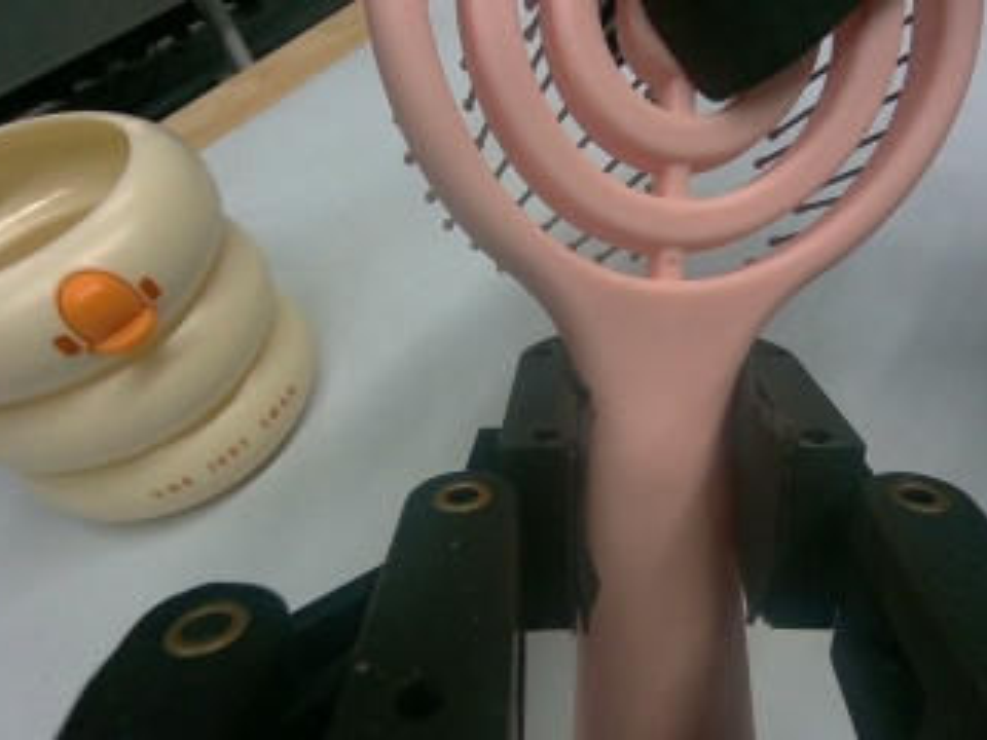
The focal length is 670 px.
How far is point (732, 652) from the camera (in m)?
0.092
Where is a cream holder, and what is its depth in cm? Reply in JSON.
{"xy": [128, 356], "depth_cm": 17.7}
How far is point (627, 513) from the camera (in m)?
0.090
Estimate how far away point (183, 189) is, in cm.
18.4
